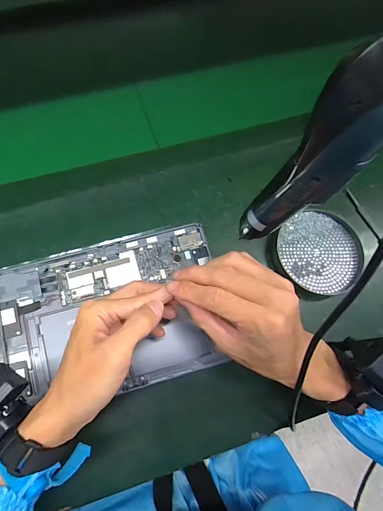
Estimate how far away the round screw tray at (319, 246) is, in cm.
40.6
